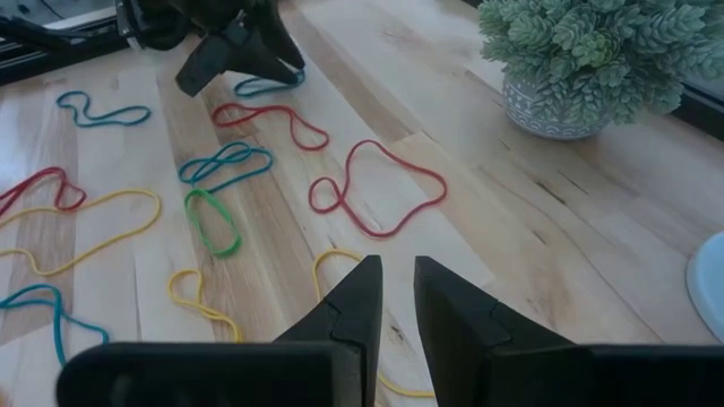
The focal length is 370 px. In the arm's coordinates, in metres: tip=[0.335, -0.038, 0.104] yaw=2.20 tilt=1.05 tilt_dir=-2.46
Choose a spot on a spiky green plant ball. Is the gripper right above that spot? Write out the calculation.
Spiky green plant ball: pixel (609, 52)
Going straight down, the gripper lands at: (401, 379)
Gap right in the image ~ 0.131 m
Gap up in the image ~ 0.151 m
Image right, in the arm's axes = (cos(yaw), sin(yaw)) = (cos(2.20), sin(2.20)) = (-0.589, 0.808)
Image up, in the arm's axes = (-sin(yaw), cos(yaw)) = (-0.808, -0.589)
Move = gap right * image right + gap up * image up = 0.131 * (-0.589, 0.808) + 0.151 * (-0.808, -0.589) = (-0.199, 0.017) m
New position = tip + move = (0.335, -0.038) + (-0.199, 0.017) = (0.136, -0.021) m
Length of the move = sqrt((-0.199)**2 + 0.017**2) = 0.200 m
Lined up (within 0.02 m)? 0.200 >= 0.02, so no
